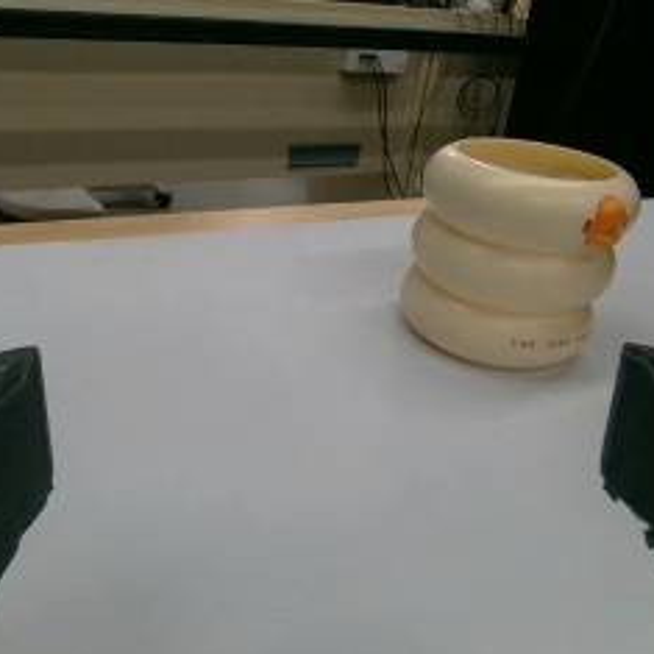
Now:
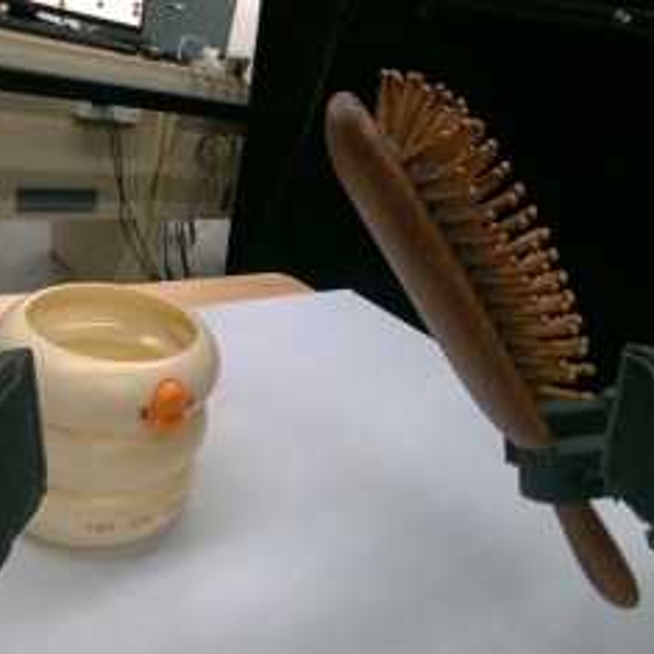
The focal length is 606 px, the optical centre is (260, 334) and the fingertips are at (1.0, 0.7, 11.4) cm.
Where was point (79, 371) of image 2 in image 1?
[524, 187]
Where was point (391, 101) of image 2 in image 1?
out of view
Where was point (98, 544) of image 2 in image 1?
[511, 365]
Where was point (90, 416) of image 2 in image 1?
[527, 230]
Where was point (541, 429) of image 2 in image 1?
out of view
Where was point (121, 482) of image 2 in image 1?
[544, 303]
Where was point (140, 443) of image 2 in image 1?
[567, 265]
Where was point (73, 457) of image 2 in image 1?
[497, 275]
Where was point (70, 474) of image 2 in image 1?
[495, 290]
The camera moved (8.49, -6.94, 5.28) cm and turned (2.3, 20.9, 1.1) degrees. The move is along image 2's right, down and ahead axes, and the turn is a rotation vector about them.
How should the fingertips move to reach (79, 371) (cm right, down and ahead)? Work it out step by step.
Same point in image 1: (524, 187)
Lens distortion: small
With the camera's turn undone = (524, 187) rotated by (-2.3, -20.9, -1.1) degrees = (284, 221)
Parallax in x = 284 − 79 = 205 px
Pixels from centre = 284 − 260 = 24 px
Depth = (focal length × move right − pixels from centre × move ahead) ÷ parallax = (606 × 8.49 − 24 × 5.28) ÷ 205 = (5144.94 − 126.72) ÷ 205 = 5018.22 ÷ 205 = 24.5 cm
Right of the camera = (x − centre x) × depth ÷ focal length = (79 − 260) × 24.5 ÷ 606 = -7.3 cm
Down from the camera = (y − centre y) × depth ÷ focal length = (371 − 334) × 24.5 ÷ 606 = 1.5 cm
From the fingertips = (right, down, depth) − fingertips = (-7.3, 1.5, 24.5) − (1.0, 0.7, 11.4) = (-8.3, 0.8, 13.1) cm
Would the fingertips close on that exact spot? no
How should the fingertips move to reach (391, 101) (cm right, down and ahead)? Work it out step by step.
Same point in image 1: out of view, so can't triangulate
Depth ≈ 17.5 cm
Right of the camera = (x − centre x) × depth ÷ focal length = (391 − 260) × 17.5 ÷ 606 = 3.8 cm
Down from the camera = (y − centre y) × depth ÷ focal length = (101 − 334) × 17.5 ÷ 606 = -6.7 cm
From the fingertips = (right, down, depth) − fingertips = (3.8, -6.7, 17.5) − (1.0, 0.7, 11.4) = (2.8, -7.4, 6.1) cm
Would the fingertips close on that exact spot? no
